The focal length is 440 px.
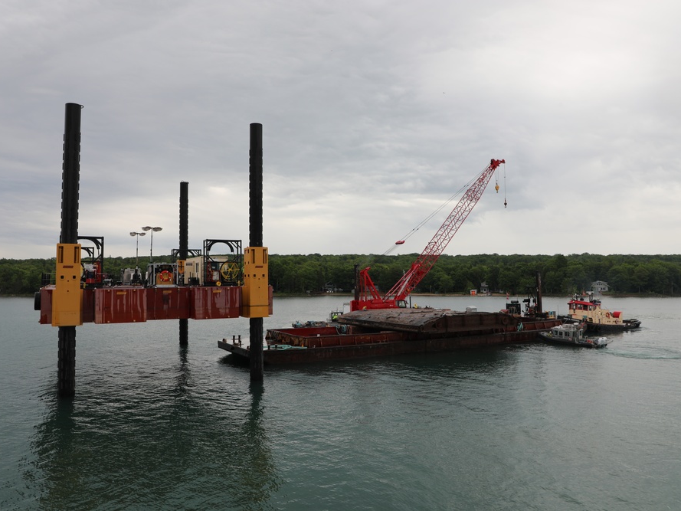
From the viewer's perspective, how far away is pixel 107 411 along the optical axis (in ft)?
91.9

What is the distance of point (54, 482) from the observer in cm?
1856

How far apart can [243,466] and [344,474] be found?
464 cm

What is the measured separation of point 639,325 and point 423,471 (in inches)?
2940

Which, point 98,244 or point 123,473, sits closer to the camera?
point 123,473

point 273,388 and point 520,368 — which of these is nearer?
point 273,388

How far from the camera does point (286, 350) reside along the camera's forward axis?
4155cm

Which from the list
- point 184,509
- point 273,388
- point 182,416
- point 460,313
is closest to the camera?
point 184,509

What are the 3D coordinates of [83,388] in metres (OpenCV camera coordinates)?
(-19.26, 10.00, 33.64)

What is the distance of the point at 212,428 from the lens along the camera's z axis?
82.6 feet

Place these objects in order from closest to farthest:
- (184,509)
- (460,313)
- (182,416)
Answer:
(184,509) → (182,416) → (460,313)

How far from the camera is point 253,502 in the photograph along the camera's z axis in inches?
673

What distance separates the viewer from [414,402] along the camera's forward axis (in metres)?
30.2

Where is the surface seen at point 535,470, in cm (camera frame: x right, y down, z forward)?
(870, 956, 1965)

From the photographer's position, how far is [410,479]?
61.5ft

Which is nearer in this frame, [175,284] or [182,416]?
[182,416]

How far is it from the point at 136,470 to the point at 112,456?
2192 mm

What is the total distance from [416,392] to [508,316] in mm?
29605

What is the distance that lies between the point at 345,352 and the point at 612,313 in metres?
56.2

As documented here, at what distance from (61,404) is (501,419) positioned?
91.0ft

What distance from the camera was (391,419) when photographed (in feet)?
87.1

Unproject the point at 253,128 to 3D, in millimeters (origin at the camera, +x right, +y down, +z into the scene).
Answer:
(-6626, -9659, 33965)

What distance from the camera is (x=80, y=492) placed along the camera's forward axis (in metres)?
17.6
